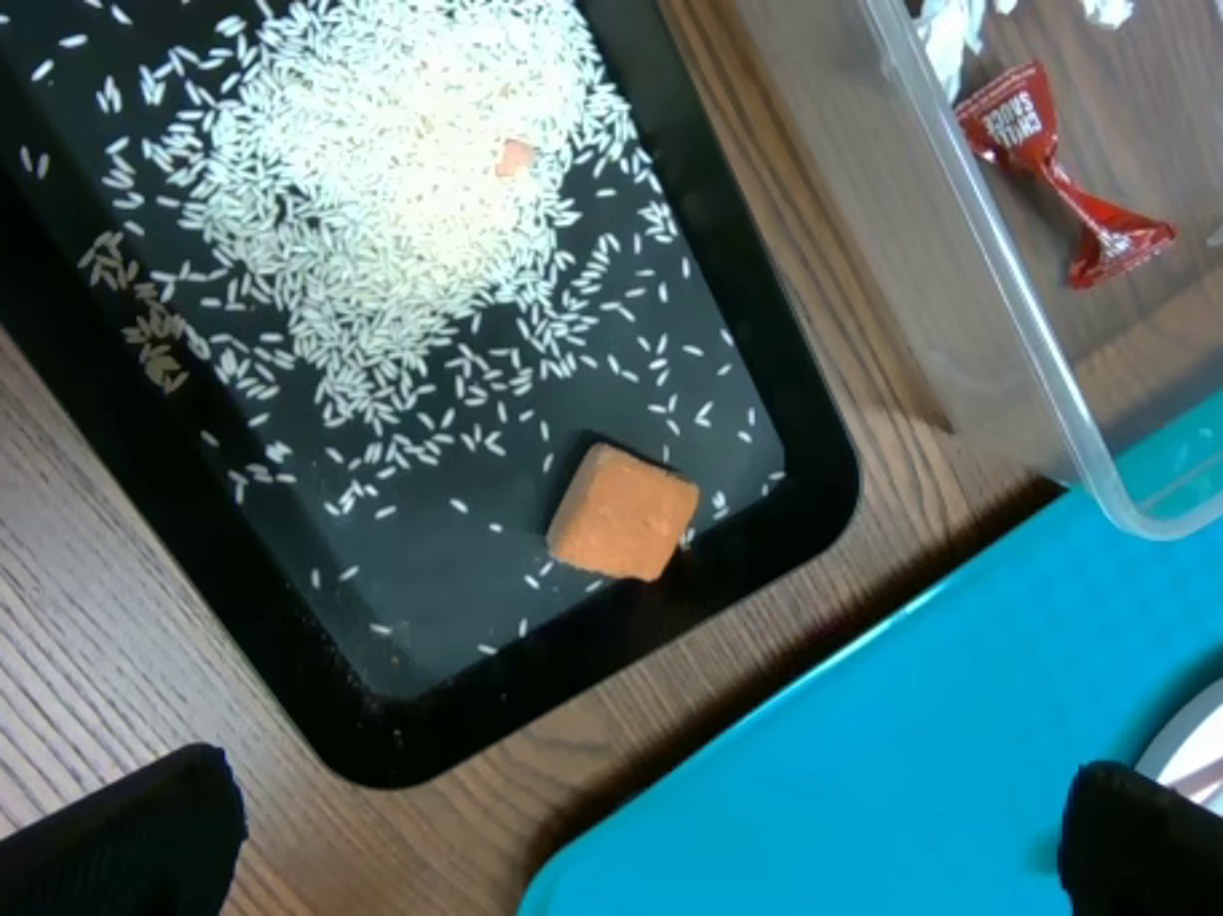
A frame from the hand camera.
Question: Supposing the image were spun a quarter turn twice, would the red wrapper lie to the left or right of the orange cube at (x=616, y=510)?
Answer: Left.

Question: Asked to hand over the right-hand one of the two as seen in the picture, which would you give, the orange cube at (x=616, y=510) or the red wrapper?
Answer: The red wrapper.

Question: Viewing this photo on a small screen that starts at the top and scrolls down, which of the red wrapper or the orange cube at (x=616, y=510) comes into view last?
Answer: The orange cube.

